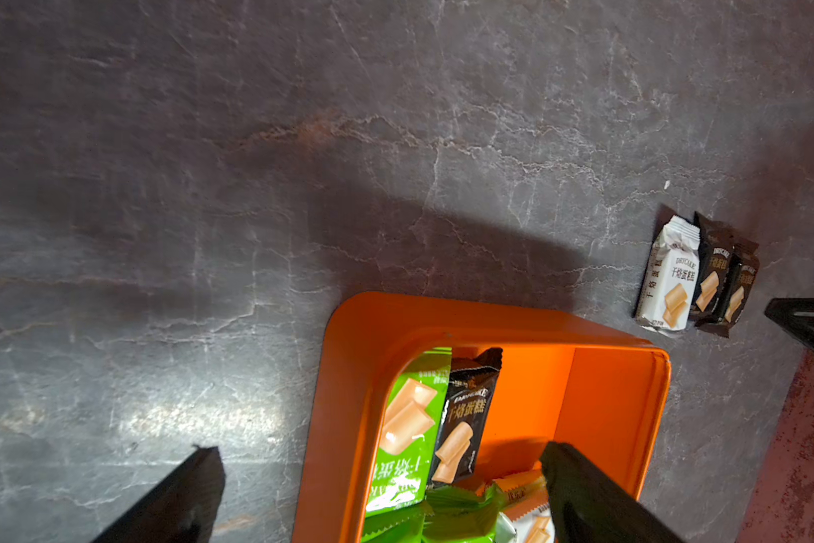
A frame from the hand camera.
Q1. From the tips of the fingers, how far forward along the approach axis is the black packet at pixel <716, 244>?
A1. The gripper's remaining advance to be level with the black packet at pixel <716, 244> is 0.199 metres.

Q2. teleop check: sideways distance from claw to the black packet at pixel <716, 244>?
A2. The side offset from the fingertips to the black packet at pixel <716, 244> works out to 0.280 metres to the right.

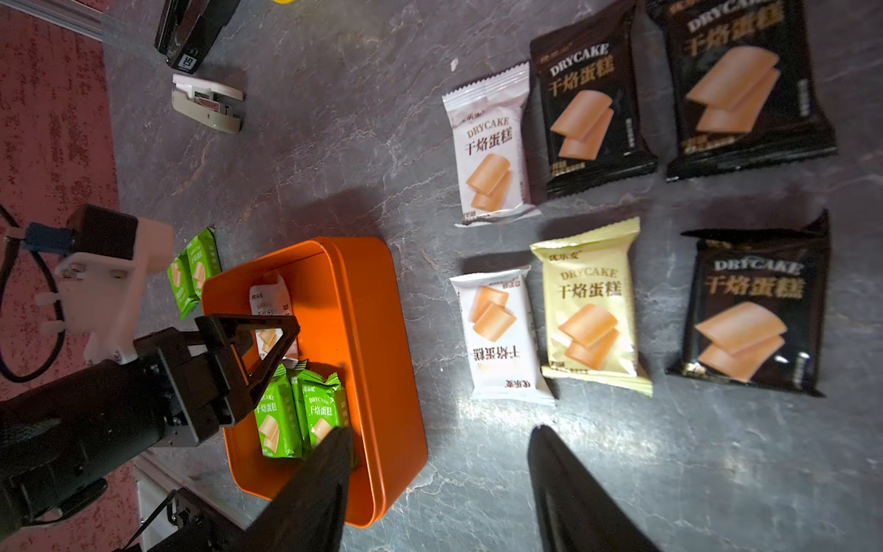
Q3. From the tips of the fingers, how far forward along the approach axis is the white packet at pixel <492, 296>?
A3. The gripper's remaining advance to be level with the white packet at pixel <492, 296> is 0.108 metres.

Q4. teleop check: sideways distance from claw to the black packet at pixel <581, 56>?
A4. The side offset from the fingertips to the black packet at pixel <581, 56> works out to 0.074 metres to the right.

